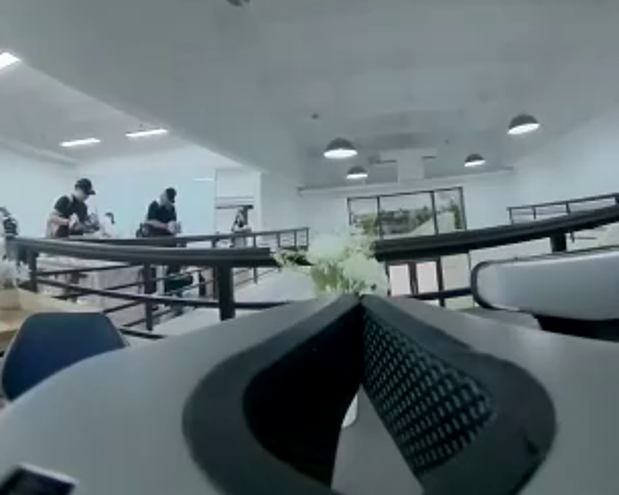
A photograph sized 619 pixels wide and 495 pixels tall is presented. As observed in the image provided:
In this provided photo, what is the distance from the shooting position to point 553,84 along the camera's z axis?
13.214 feet

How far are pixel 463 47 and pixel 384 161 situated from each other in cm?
349.6

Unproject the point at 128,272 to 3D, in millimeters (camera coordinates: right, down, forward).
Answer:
(-2045, 378, 3490)

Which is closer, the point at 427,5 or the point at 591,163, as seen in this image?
the point at 427,5

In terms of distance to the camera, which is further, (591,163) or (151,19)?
(591,163)

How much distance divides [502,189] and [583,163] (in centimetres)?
246.4

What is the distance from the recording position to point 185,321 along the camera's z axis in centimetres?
378.1

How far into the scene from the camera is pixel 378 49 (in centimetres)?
360.9

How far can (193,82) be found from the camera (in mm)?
3164

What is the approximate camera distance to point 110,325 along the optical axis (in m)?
1.050

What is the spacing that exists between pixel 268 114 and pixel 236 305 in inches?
187.47

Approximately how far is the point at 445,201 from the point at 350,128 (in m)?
2.816

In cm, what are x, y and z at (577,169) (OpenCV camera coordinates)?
(500.6, -112.3, 434.6)

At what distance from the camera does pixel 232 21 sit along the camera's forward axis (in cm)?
309.5

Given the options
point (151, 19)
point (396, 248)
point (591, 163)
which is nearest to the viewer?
point (396, 248)

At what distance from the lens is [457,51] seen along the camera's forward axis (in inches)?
138.02

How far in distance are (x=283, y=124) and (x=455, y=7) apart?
159.44 inches

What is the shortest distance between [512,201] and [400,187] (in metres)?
2.857

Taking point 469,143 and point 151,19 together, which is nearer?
point 151,19

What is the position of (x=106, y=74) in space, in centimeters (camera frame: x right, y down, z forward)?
(-174.3, -126.6, 208.7)

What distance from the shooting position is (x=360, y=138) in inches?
260.94

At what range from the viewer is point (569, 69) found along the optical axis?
3.479m

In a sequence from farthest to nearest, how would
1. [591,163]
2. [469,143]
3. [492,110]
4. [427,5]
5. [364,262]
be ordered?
1. [469,143]
2. [492,110]
3. [591,163]
4. [427,5]
5. [364,262]
